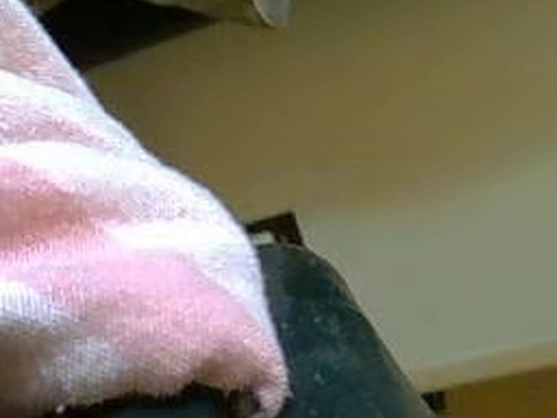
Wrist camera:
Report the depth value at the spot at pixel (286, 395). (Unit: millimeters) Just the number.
65
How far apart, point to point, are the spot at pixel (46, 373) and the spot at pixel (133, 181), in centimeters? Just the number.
1.8
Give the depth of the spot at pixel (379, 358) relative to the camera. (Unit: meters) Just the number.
0.071
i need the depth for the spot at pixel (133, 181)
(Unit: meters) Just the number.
0.067
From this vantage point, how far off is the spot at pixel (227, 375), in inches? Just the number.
2.4
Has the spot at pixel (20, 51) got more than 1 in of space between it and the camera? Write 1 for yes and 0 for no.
1
